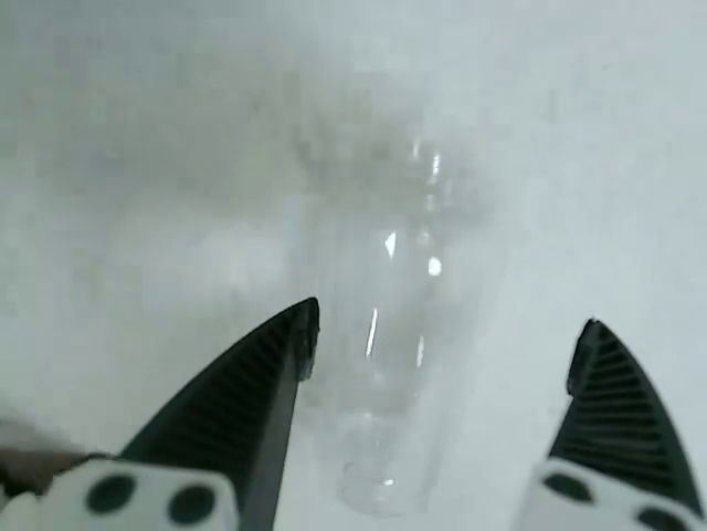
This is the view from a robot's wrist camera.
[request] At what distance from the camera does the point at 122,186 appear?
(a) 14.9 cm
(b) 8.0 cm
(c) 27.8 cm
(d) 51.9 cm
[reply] (a) 14.9 cm
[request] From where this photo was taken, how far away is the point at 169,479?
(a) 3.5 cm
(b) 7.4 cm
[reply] (b) 7.4 cm
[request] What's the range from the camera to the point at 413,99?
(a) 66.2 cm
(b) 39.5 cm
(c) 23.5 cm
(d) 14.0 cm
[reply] (d) 14.0 cm
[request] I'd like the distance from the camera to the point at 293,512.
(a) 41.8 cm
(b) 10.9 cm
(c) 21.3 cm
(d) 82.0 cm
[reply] (c) 21.3 cm
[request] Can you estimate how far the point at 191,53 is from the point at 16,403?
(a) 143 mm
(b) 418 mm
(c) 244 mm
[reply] (a) 143 mm
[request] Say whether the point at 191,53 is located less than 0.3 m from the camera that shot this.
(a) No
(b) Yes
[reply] (b) Yes
